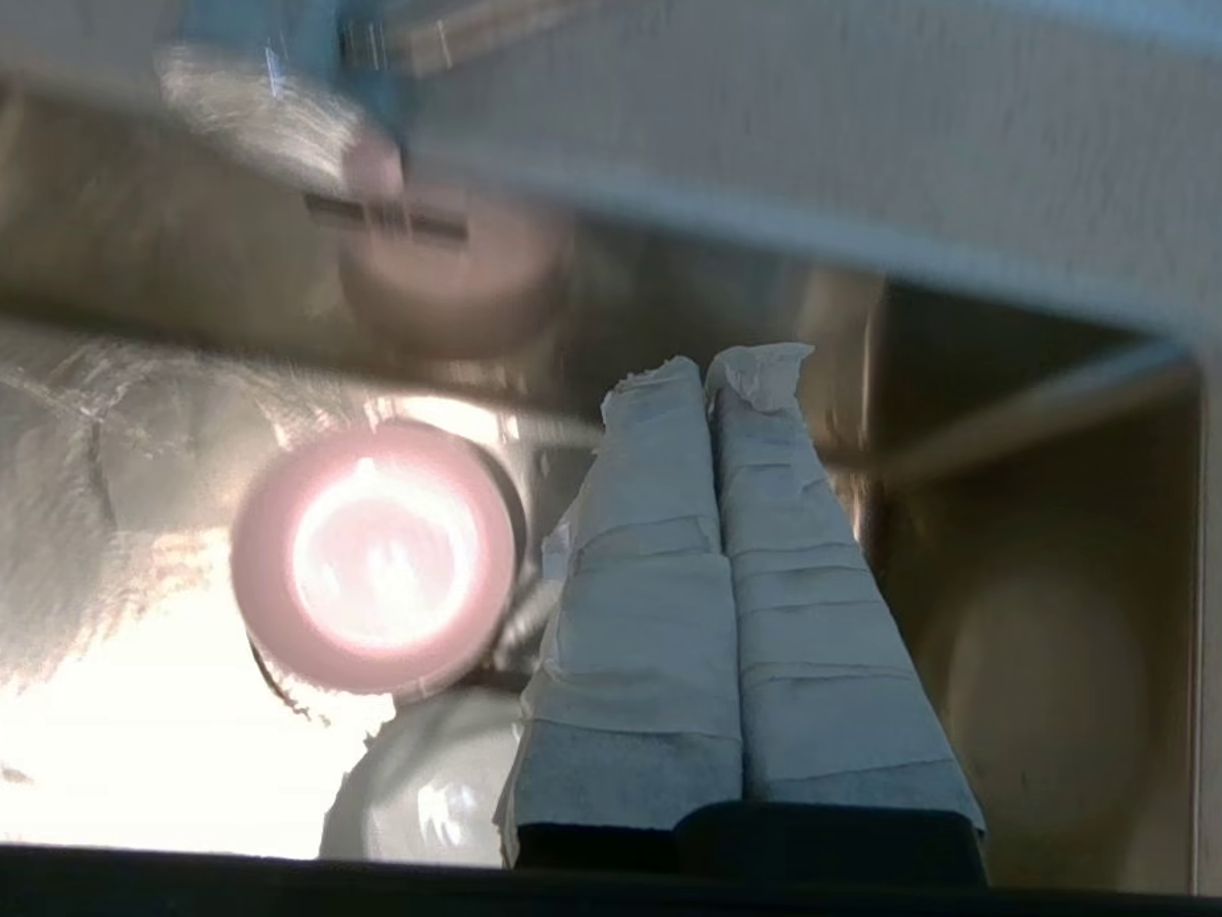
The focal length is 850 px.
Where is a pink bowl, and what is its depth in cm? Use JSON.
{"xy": [372, 561], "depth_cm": 40.8}
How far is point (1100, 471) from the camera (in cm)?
30.6
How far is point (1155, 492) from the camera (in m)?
0.28
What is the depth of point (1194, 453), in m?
0.27
